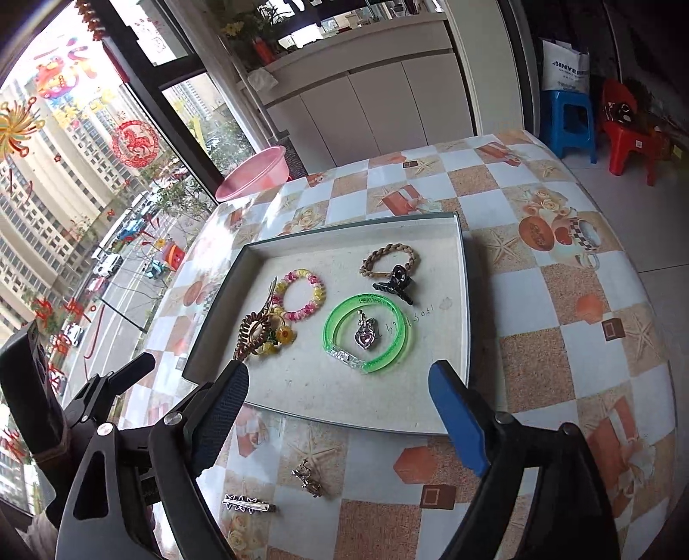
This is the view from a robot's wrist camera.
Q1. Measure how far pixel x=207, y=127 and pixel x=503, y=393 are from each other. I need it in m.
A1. approximately 1.608 m

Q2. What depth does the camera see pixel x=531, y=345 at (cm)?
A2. approximately 17.3 cm

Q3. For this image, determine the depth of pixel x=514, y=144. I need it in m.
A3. approximately 0.322 m

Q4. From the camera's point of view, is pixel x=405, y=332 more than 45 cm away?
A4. no

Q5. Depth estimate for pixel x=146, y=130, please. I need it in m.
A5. approximately 0.785 m

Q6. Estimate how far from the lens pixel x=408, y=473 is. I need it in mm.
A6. approximately 160 mm

